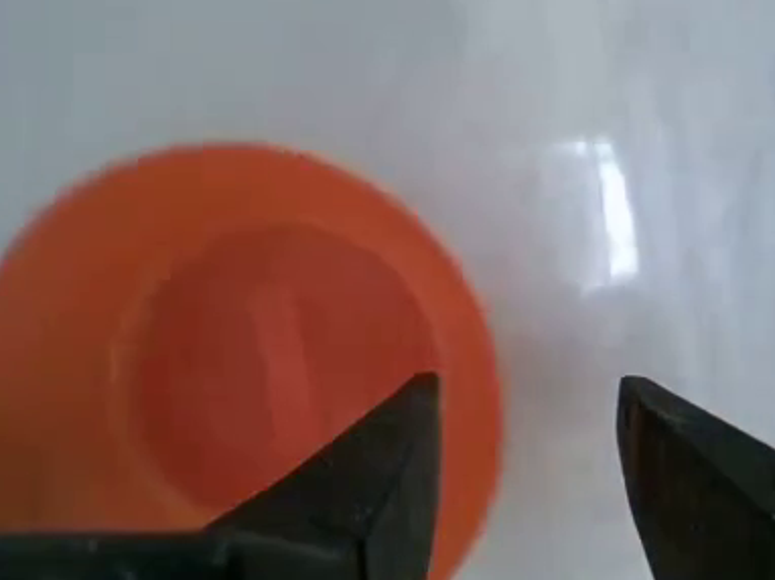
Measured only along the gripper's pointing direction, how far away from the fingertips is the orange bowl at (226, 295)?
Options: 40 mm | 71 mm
71 mm
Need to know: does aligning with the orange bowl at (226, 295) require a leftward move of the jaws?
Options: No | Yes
Yes
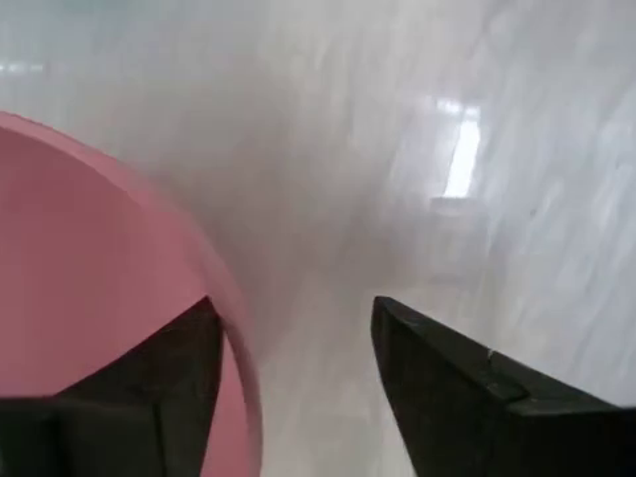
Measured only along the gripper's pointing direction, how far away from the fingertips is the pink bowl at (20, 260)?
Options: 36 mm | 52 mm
36 mm
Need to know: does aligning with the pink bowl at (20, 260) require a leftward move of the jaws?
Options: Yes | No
Yes
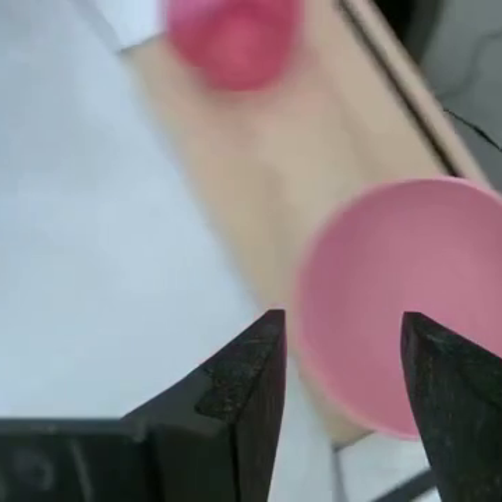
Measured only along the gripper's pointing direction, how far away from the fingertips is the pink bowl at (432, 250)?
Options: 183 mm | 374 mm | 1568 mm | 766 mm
183 mm
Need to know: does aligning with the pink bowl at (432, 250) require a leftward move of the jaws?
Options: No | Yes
No
